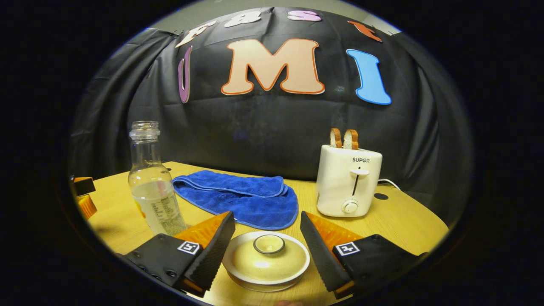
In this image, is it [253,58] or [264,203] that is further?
[253,58]

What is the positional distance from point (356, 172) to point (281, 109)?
354 mm

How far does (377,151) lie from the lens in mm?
418

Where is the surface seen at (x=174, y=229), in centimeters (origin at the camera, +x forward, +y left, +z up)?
(11.5, 12.5, -10.6)

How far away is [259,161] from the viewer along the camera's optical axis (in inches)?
21.70

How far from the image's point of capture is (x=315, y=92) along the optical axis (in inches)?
16.75

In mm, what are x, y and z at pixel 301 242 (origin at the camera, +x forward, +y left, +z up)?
(193, -53, -174)

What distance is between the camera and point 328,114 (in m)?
0.440

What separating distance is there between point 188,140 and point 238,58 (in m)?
0.480

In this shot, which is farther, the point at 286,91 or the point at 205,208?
the point at 286,91

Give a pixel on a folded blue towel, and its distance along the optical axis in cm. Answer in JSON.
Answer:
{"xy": [242, 197], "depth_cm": 33.4}

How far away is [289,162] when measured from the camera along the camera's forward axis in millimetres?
527

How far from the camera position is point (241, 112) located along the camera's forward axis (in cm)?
49.0

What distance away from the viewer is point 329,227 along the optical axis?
0.100 metres

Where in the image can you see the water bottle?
(153, 182)

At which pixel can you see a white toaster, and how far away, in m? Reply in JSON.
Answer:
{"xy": [348, 182], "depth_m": 0.246}

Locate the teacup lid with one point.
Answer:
(266, 257)

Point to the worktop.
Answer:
[403, 221]

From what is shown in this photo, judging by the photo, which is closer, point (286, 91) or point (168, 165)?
point (286, 91)

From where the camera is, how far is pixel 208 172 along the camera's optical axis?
0.475m

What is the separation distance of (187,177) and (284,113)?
416 mm

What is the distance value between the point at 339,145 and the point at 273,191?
0.231 m
